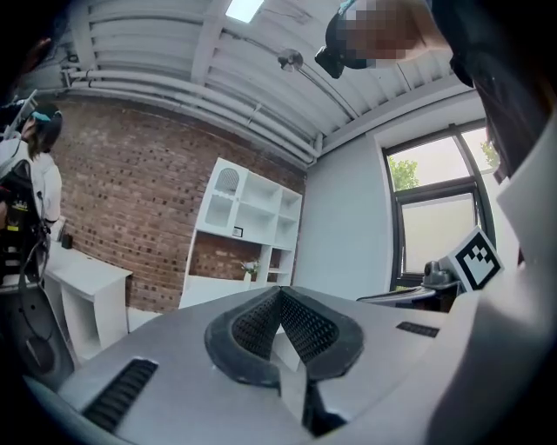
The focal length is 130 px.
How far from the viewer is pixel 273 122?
1241 mm

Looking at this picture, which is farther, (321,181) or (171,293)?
(321,181)

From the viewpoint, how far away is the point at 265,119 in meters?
1.199

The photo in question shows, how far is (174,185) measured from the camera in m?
1.066

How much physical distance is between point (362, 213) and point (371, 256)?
0.440 m

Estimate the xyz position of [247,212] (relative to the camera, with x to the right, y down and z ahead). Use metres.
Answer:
(-0.338, -0.092, 1.385)

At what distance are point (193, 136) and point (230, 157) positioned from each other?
507 millimetres

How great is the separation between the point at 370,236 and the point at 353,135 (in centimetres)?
126.8

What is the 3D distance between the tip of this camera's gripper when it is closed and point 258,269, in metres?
1.367

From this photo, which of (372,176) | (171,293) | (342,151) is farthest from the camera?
(342,151)

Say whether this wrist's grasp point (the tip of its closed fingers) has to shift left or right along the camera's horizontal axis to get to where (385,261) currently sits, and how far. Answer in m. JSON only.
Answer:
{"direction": "right", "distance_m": 0.876}

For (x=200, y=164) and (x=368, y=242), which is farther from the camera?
(x=200, y=164)

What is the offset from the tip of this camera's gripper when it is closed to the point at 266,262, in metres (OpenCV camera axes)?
(-0.128, 0.358, 1.134)

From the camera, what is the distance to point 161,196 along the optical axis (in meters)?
0.989

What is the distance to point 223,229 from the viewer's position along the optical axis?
3.297 ft

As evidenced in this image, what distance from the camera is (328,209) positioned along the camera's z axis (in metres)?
1.571

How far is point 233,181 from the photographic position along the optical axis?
1138 mm

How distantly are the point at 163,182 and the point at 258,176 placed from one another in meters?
0.963

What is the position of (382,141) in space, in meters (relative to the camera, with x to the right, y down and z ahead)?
(1.265, -0.980, 1.209)

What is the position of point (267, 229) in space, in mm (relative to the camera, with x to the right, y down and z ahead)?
(-121, 94, 1378)

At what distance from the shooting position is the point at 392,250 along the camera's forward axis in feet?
3.308

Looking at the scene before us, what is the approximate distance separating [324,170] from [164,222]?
6.659 ft

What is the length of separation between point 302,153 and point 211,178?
123.3 cm

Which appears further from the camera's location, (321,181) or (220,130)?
(321,181)

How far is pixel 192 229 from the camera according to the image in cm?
113.7

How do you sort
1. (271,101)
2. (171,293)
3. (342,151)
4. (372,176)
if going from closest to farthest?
(171,293) < (372,176) < (271,101) < (342,151)

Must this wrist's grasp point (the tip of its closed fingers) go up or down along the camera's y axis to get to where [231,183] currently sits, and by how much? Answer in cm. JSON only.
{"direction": "up", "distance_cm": 39.2}
